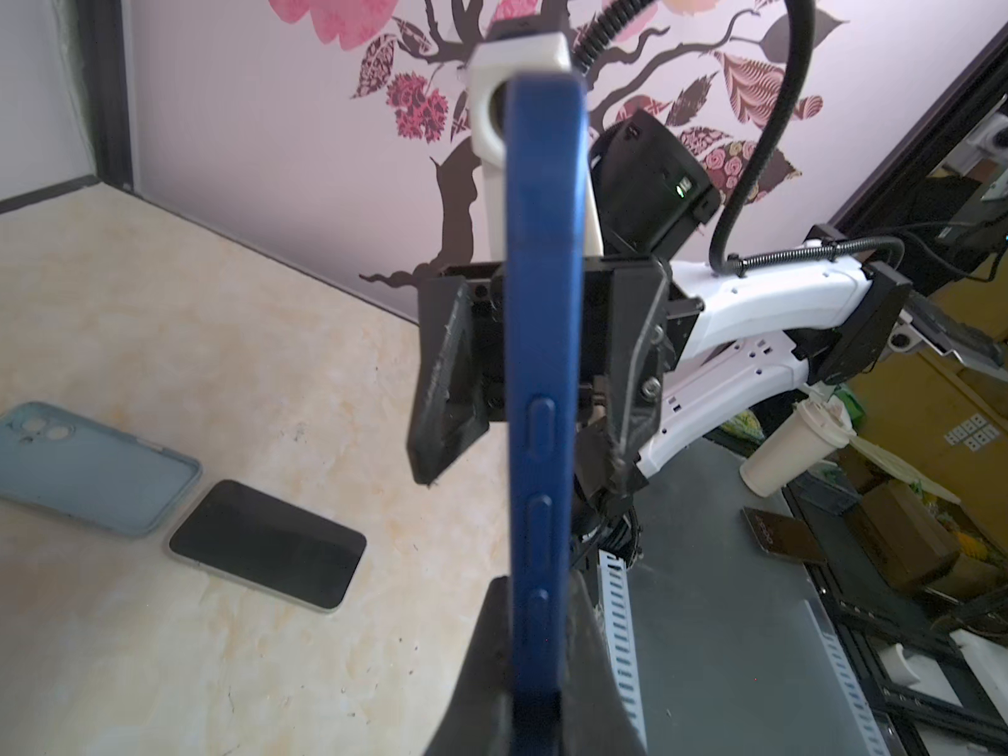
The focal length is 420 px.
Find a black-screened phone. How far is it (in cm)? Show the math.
Position in the image: (266, 545)
Edge pixels: (191, 512), (351, 579)
Size in the image = √((351 - 191)² + (579 - 512)²) = 173 px
Physical size ≈ 14.8 cm
Distance from the camera = focal length · physical size / size in the image = 420 · 14.8 / 173 = 35.9 cm
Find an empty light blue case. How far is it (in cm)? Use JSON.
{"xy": [69, 464], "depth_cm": 35.7}
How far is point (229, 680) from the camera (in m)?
0.31
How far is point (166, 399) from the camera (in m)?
0.44
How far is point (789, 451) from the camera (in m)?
0.77
